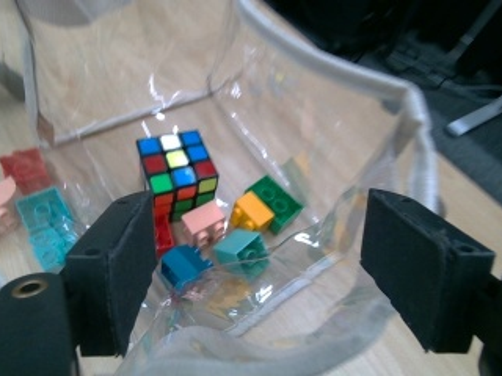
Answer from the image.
<question>Going to the green brick @ (287,207) after the colour cube @ (181,174), would the gripper head left or right?</question>
<answer>right</answer>
<question>Wedging a spacer between the green brick @ (287,207) and the pink block @ (204,220), should it be placed just right or left of the green brick @ (287,207) in the image?</question>
<answer>left</answer>
